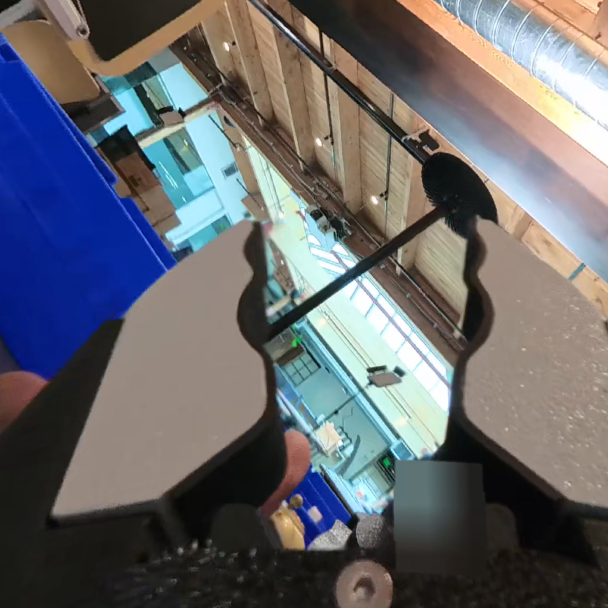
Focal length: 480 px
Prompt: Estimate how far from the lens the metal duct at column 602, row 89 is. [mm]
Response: The camera depth at the metal duct at column 602, row 89 is 1734 mm.

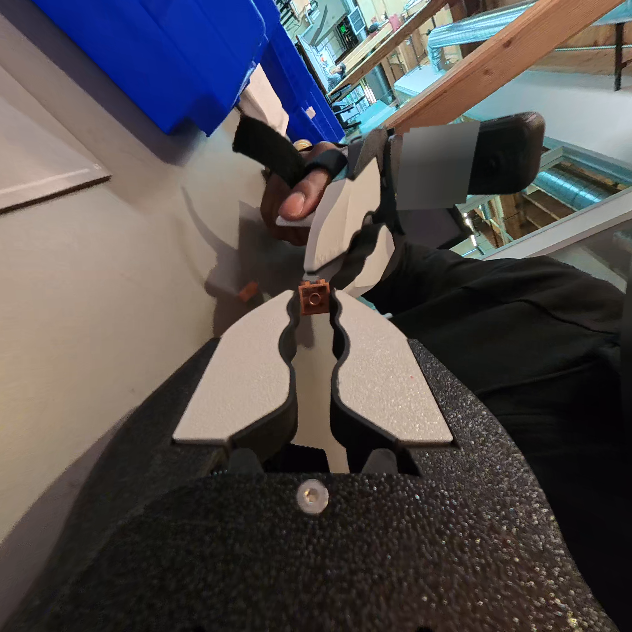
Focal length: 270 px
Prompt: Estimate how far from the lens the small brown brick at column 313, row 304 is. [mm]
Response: The camera depth at the small brown brick at column 313, row 304 is 142 mm.

